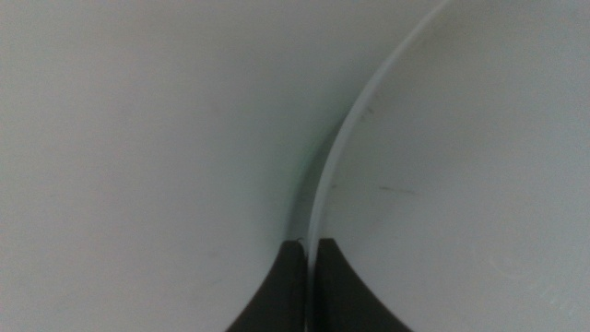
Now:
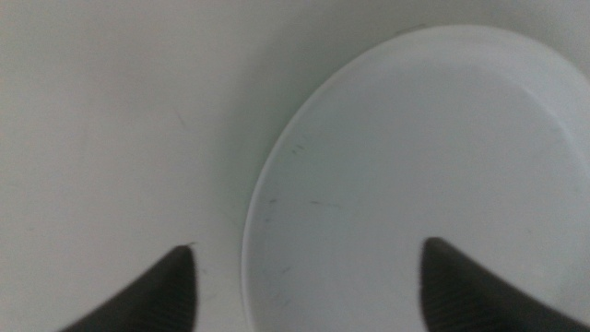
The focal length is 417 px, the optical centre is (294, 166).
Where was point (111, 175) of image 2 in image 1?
[152, 154]
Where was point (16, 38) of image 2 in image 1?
[85, 23]
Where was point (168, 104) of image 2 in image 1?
[209, 97]
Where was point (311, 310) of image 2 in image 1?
hidden
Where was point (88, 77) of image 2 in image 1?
[144, 66]
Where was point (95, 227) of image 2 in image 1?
[131, 200]
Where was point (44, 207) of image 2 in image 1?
[88, 176]
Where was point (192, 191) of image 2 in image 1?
[220, 177]
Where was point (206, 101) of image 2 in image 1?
[241, 99]
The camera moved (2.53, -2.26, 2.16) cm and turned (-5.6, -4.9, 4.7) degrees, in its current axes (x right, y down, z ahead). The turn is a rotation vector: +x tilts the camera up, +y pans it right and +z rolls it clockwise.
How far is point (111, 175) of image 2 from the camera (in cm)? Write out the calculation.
In image 1: (152, 154)
Lens distortion: small
Without the rotation = (152, 154) rotated by (5.6, 4.9, -4.7) degrees = (188, 124)
Disparity in x = 188 − 111 = 77 px
Pixels from centre = 188 − 294 = -106 px
Depth = (focal length × move right − pixels from centre × move ahead) / disparity = (417 × 2.53 − (-106) × 2.16) / 77 = (1055.01 − (-228.96)) / 77 = 1283.97 / 77 = 16.7 cm
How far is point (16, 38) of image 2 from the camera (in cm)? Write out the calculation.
In image 1: (85, 23)
Lens distortion: small
Without the rotation = (85, 23) rotated by (5.6, 4.9, -4.7) degrees = (109, -1)
Disparity in x = 109 − 16 = 93 px
Pixels from centre = 109 − 294 = -185 px
Depth = (focal length × move right − pixels from centre × move ahead) / disparity = (417 × 2.53 − (-185) × 2.16) / 93 = (1055.01 − (-399.6)) / 93 = 1454.61 / 93 = 15.6 cm
